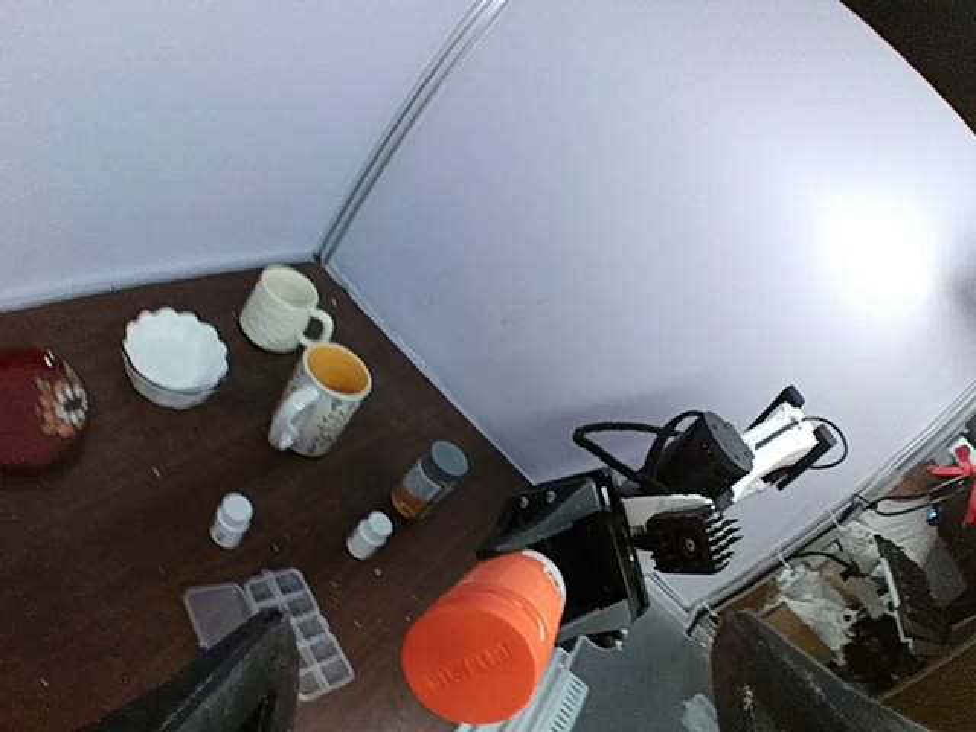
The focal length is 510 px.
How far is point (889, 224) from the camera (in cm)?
59.4
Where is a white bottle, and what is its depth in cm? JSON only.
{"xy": [232, 522], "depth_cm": 43.0}
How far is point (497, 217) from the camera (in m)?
0.848
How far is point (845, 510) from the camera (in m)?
0.700
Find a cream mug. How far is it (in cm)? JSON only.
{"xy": [316, 418], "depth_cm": 56.3}
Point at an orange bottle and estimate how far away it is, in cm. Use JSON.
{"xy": [479, 648], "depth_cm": 16.7}
